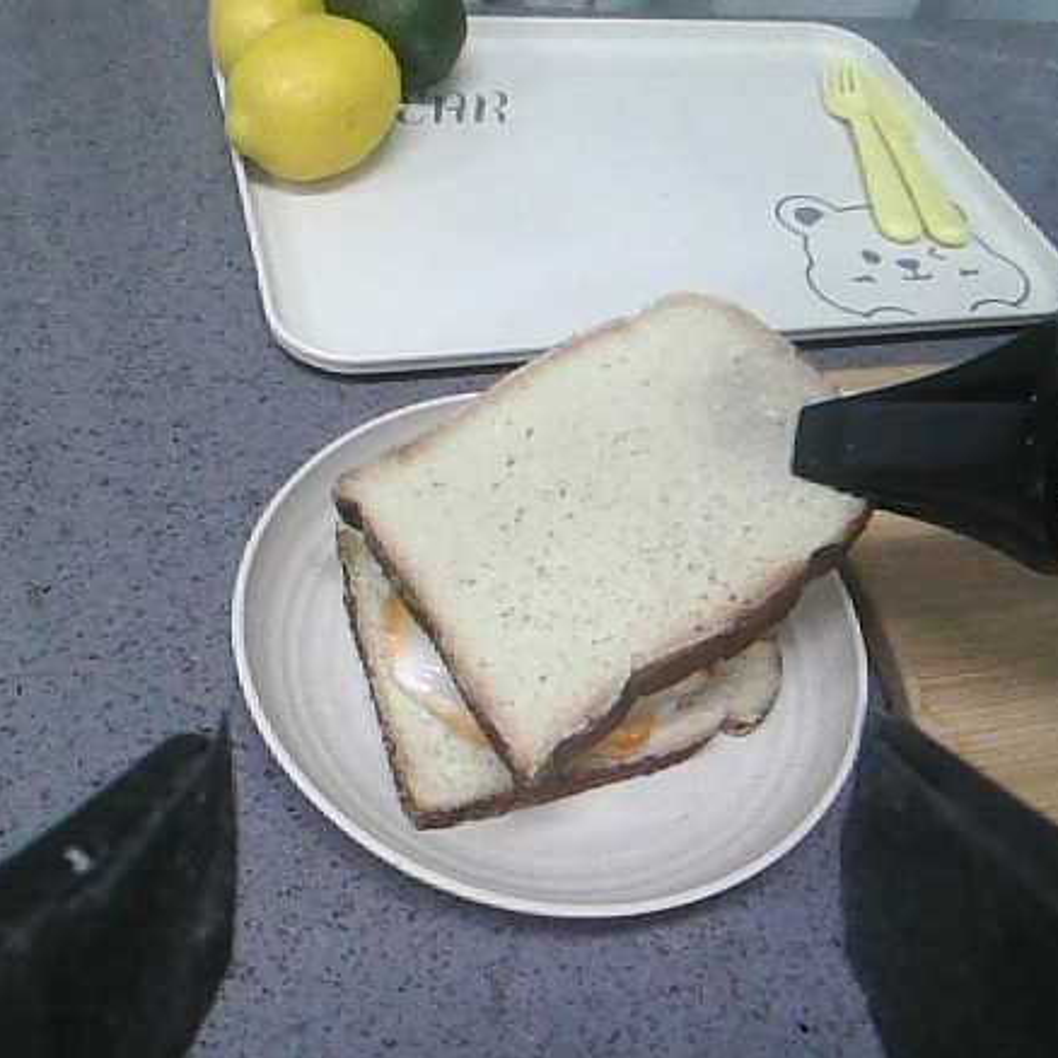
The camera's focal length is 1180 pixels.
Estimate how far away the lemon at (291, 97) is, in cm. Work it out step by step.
Physical size ≈ 7.4 cm
Edges: (228, 97), (399, 97)
Size in pixels = 399 - 228 = 171 px
Distance = focal length · physical size / size in pixels = 1180 · 7.4 / 171 = 51.1 cm
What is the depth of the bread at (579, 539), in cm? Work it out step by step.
Physical size ≈ 14.0 cm
Edges: (432, 636), (822, 381)
Size in pixels = √((822 - 432)² + (636 - 381)²) = 466 px
Distance = focal length · physical size / size in pixels = 1180 · 14.0 / 466 = 35.5 cm
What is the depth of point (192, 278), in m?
0.485
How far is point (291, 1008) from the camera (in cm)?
30.6
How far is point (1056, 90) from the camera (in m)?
0.719
